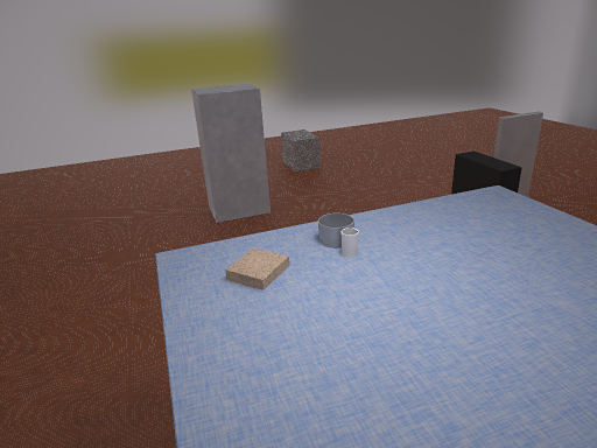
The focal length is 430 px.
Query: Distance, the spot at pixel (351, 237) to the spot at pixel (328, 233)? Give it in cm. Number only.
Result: 7.7
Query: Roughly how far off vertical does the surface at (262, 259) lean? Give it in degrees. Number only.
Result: 90
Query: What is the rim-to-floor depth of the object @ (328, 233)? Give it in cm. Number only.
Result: 5.3
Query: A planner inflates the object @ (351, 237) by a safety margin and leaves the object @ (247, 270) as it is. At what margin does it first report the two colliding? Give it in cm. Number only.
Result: 13.0
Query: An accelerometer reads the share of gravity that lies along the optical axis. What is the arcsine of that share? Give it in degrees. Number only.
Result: 25
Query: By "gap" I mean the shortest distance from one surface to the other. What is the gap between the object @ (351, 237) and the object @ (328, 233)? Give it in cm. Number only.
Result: 1.4
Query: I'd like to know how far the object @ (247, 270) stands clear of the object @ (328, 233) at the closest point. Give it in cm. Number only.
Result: 12.0
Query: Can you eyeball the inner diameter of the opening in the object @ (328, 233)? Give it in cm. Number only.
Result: 8.5
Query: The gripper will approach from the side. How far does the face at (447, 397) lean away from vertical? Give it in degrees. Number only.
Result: 90
